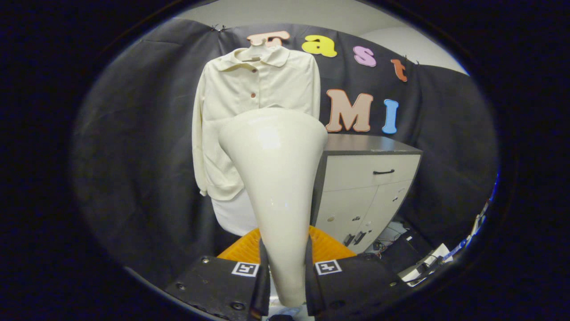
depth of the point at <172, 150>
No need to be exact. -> 465 mm.
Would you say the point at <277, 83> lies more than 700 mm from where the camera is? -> no
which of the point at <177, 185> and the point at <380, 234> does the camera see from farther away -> The point at <380, 234> is the farther one.
